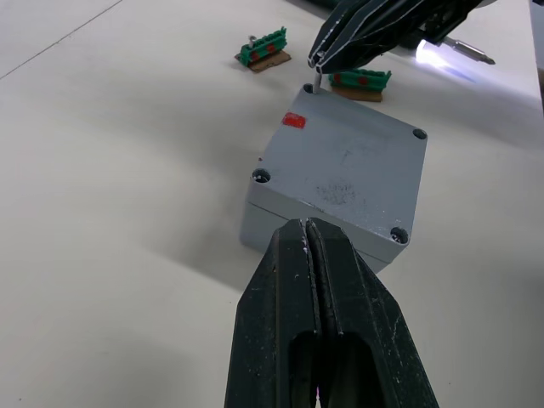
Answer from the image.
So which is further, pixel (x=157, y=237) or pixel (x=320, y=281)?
Pixel (x=157, y=237).

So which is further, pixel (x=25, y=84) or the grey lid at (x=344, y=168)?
Pixel (x=25, y=84).

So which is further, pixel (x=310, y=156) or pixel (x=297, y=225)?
Pixel (x=310, y=156).

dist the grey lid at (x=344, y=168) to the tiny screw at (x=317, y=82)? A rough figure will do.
0.04 meters.

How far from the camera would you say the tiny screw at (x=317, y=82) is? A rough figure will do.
0.16 meters.

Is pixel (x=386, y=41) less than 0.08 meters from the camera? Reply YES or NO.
NO.

